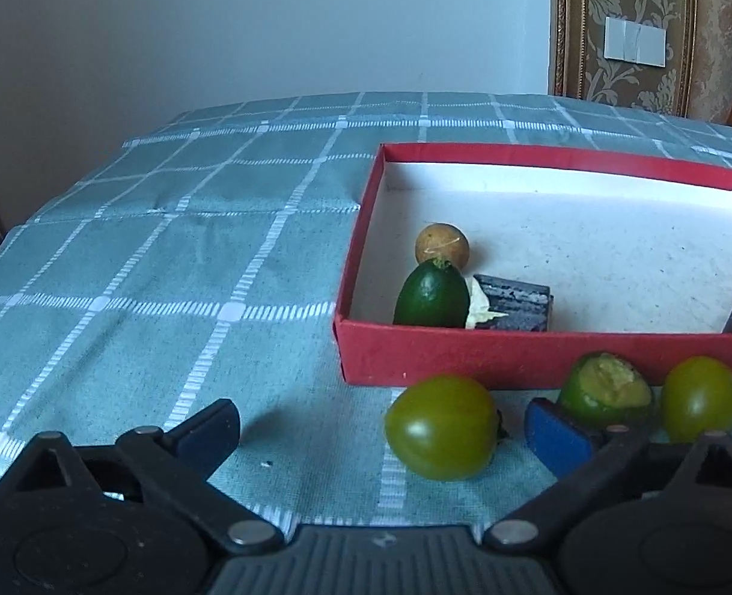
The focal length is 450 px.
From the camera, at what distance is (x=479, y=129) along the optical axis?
42.3 cm

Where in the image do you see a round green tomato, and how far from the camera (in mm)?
[442,427], 122 mm

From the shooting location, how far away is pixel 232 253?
25.7 centimetres

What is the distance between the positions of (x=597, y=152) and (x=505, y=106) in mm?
262

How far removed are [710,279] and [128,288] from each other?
1.116 feet

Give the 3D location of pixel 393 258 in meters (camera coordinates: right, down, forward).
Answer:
(0.015, -0.021, 0.235)

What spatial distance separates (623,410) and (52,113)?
0.988 meters

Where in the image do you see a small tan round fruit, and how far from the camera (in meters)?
[442, 243], 0.207 meters

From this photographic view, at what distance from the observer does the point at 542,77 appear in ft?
2.382

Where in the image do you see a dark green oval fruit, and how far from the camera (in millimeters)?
[432,299], 163 millimeters

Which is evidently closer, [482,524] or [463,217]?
[482,524]

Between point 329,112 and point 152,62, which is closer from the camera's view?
point 329,112

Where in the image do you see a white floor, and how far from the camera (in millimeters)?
[617, 280], 208 millimeters

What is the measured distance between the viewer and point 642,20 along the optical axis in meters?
0.641

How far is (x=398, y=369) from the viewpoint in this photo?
0.159 meters

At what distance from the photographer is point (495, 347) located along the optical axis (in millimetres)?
143

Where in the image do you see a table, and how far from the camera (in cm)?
(144, 250), 26.8 cm

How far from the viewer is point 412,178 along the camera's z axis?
0.978ft

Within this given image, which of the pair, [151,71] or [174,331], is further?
[151,71]

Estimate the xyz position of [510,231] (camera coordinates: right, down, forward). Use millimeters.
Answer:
(84, -38, 249)

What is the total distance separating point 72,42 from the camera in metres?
0.610

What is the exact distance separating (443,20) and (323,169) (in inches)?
21.66
